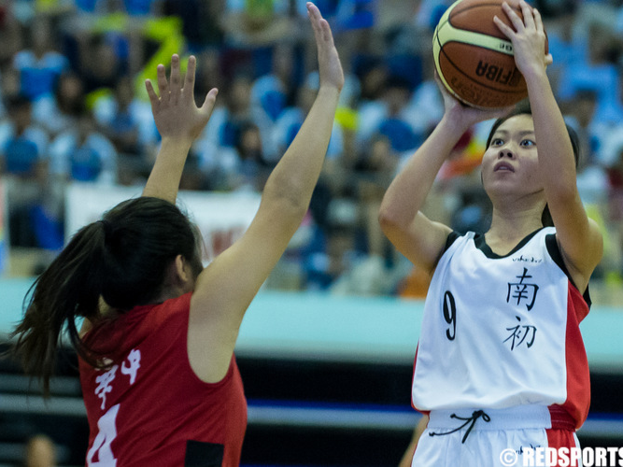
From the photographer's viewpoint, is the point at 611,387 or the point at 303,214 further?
the point at 611,387

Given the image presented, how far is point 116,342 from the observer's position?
16.0ft

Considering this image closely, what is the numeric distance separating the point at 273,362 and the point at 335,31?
839cm

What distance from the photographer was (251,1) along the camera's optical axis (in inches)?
912

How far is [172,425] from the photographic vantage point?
15.5ft

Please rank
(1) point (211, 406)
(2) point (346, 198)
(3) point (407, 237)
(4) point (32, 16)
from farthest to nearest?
(4) point (32, 16) > (2) point (346, 198) > (3) point (407, 237) > (1) point (211, 406)

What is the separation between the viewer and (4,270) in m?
15.1

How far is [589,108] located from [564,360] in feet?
43.6

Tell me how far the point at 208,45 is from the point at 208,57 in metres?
1.29

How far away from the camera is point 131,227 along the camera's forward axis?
16.2 ft

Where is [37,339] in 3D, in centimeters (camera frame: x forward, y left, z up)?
(497, 82, -32)

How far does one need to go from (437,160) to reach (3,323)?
10.2 meters

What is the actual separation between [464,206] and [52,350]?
9.89 metres

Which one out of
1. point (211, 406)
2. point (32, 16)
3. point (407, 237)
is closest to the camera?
point (211, 406)

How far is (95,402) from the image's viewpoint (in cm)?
500

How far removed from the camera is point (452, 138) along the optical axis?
19.3 ft

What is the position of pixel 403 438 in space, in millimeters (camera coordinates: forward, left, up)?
(15406, -852, -1909)

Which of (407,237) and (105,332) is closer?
(105,332)

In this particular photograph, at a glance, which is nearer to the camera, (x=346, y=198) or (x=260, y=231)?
(x=260, y=231)

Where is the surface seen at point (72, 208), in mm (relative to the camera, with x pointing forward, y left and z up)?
(15040, 2174, 225)

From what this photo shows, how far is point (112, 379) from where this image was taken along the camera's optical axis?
4922 millimetres

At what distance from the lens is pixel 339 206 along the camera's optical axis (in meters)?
15.1

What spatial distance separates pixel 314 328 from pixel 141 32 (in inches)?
344
